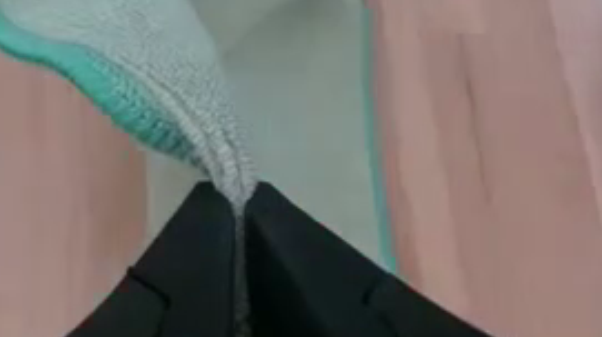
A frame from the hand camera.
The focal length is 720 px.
### How far off is the point at [345, 63] from whoever took this picture, in mm? Say it as you would aloud.
four hundred fifty-three millimetres

### Distance of the point at [185, 45] from the lens, in mm? Say it as you would aloud.
one hundred twenty-three millimetres

### camera to the point at [465, 65] distance pls
[mm] Say it as you would aloud.
four hundred seventy-five millimetres

### I'd like the distance from the camera to the point at [254, 271]. [mm] Say it as you would aloud.
ninety-two millimetres

